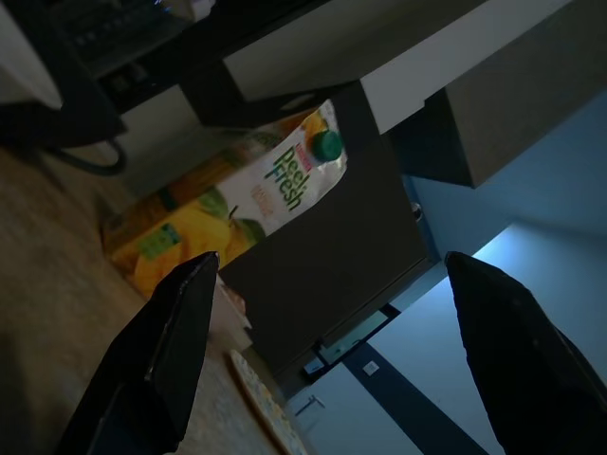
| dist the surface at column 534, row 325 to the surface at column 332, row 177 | 12.1 inches |
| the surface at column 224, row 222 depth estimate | 12.6 inches |
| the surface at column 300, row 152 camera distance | 13.6 inches |
